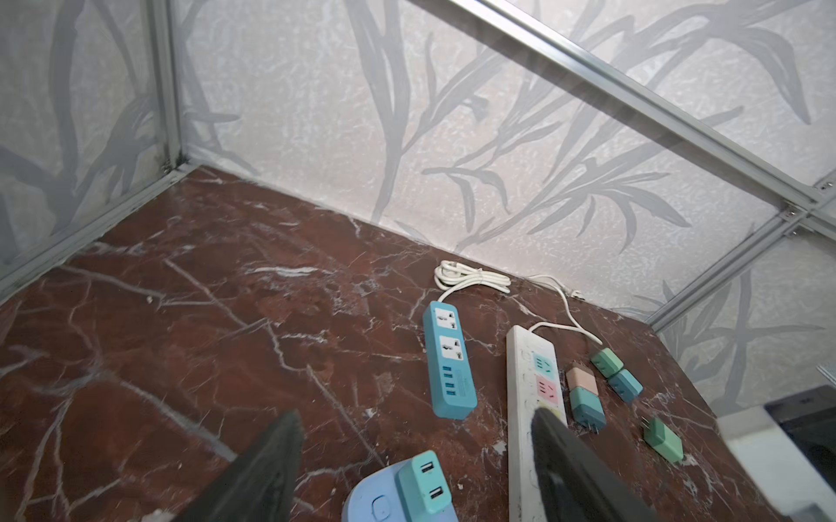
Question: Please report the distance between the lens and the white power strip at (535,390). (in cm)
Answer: 42.6 centimeters

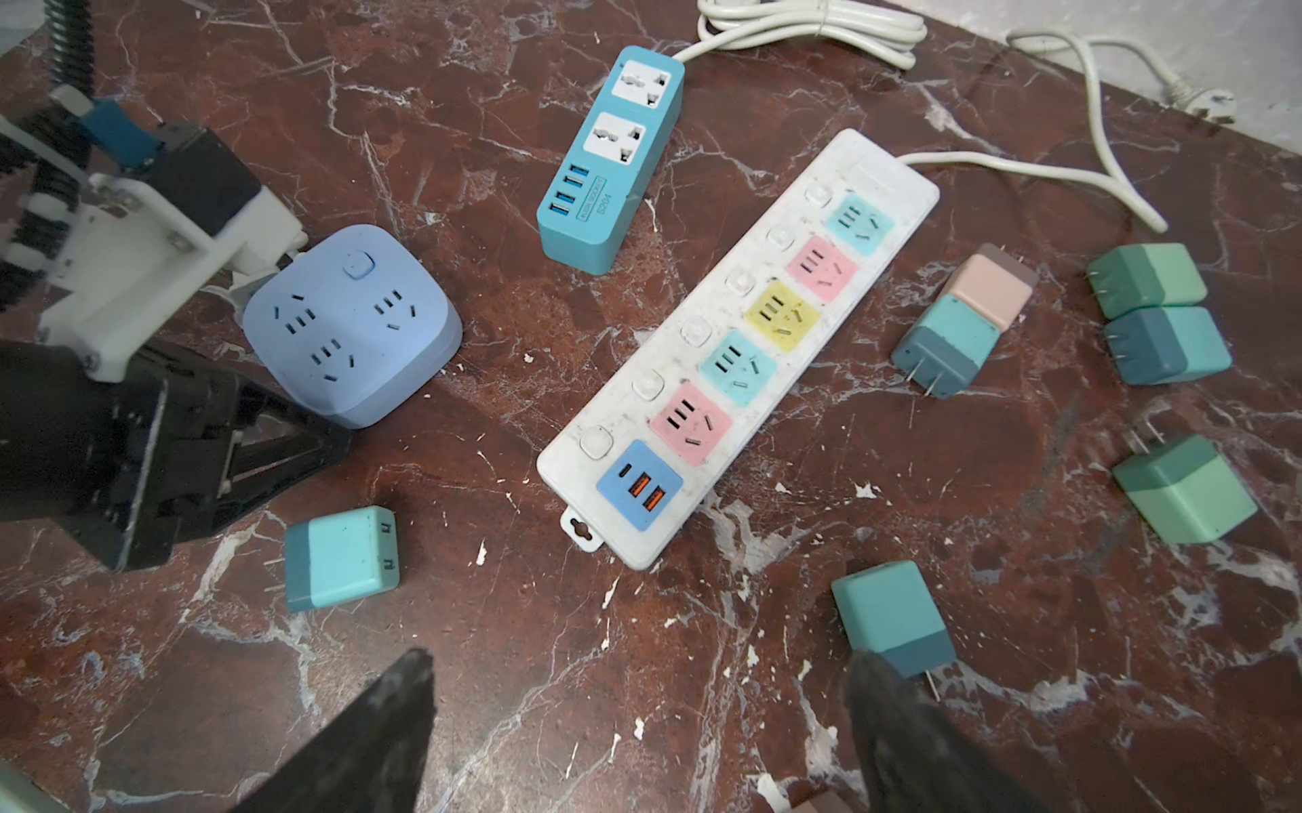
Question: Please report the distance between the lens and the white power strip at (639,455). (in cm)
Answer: 24.5 centimeters

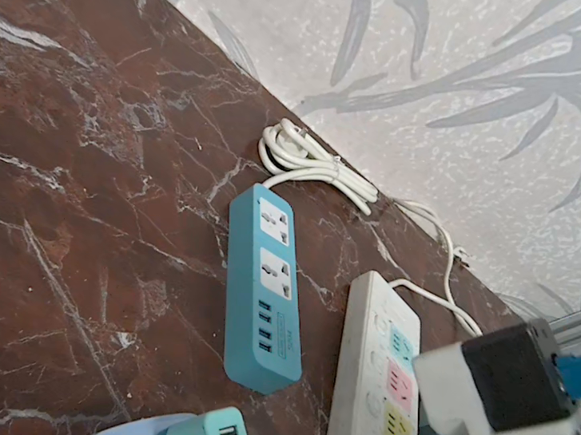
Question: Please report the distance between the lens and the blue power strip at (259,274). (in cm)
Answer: 41.4 centimeters

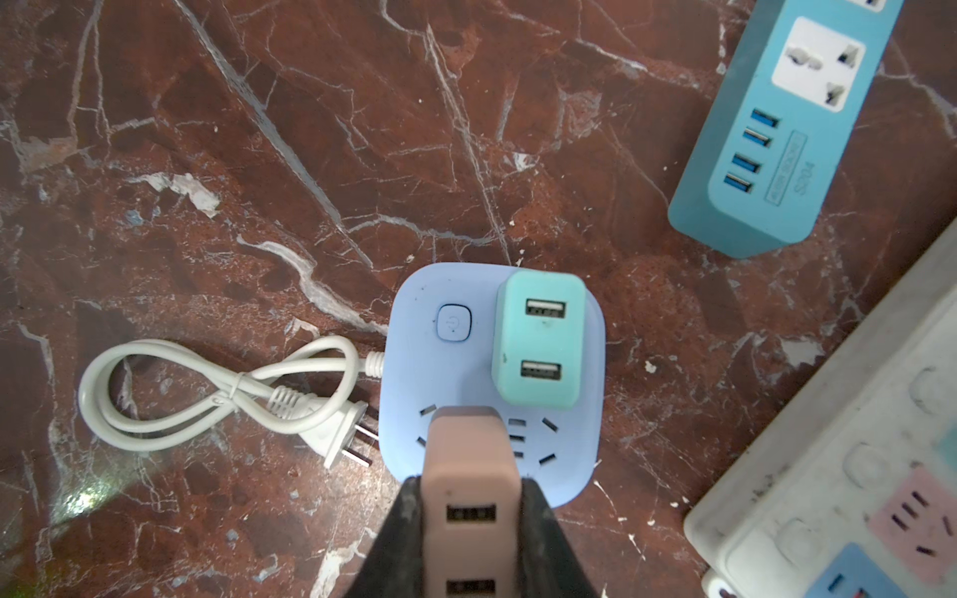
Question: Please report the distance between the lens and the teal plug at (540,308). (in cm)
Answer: 10.7 centimeters

